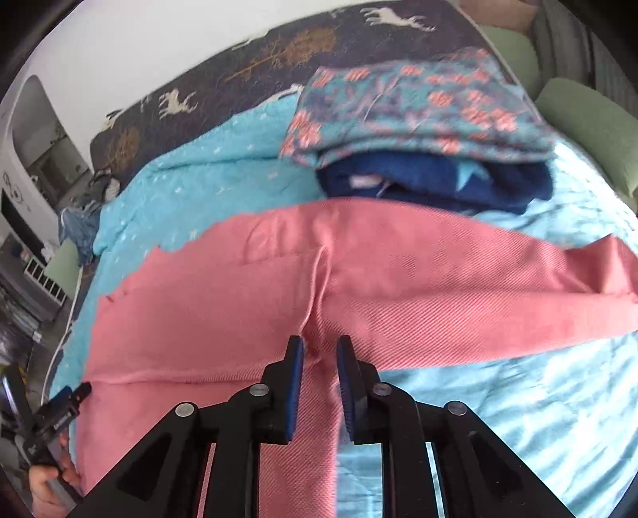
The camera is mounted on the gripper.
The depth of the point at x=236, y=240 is 24 cm.
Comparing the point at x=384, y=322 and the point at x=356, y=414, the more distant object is the point at x=384, y=322.
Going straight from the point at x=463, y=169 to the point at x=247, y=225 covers 20 cm.
